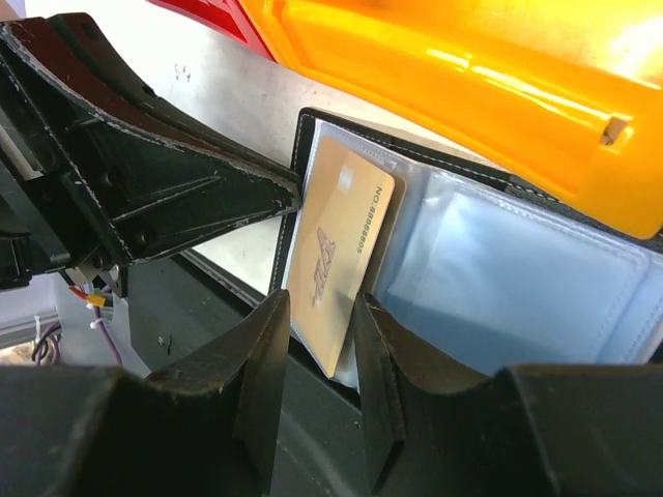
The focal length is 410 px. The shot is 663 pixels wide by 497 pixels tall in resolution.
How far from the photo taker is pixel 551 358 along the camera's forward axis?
115 mm

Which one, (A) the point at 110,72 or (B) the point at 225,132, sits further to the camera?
(B) the point at 225,132

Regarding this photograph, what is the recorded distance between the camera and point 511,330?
123mm

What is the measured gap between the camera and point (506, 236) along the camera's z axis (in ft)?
0.391

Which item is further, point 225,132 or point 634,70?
point 225,132

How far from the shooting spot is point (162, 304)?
1.147 feet

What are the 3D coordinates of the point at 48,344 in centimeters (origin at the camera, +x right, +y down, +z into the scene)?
(-51.2, 17.7, 73.4)

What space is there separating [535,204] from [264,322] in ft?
0.264

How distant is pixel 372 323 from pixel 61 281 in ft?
2.310

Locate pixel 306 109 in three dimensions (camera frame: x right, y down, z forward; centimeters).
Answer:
(-1.0, -6.2, 18.3)

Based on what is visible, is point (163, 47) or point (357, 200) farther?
point (163, 47)

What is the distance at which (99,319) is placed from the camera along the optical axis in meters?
0.490

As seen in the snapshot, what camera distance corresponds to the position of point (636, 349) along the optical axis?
10.1cm

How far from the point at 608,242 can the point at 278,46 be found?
10.9 centimetres

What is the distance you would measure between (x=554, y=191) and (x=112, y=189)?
0.164m

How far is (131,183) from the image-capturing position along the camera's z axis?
0.572 feet

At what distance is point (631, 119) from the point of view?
6.2cm

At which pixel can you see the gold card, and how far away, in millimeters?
(342, 238), 159 millimeters
